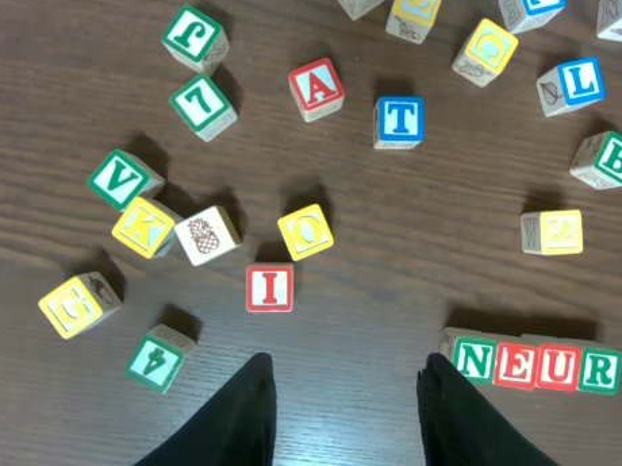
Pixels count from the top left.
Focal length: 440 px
Tell me which way, left or right, the TCP should go for the blank yellow cube at 80,303. -> left
Lateral shift needed to align the end effector with the yellow-faced cube at 552,230 in centimeters? -> right 14.4
hand lined up w/ the yellow block at 306,231 to within 3 centimeters? Reply YES or NO. -> NO
tcp to the yellow block at 306,231 along the approach axis, how far
Measure in centimeters. Just the number. -> 18.7
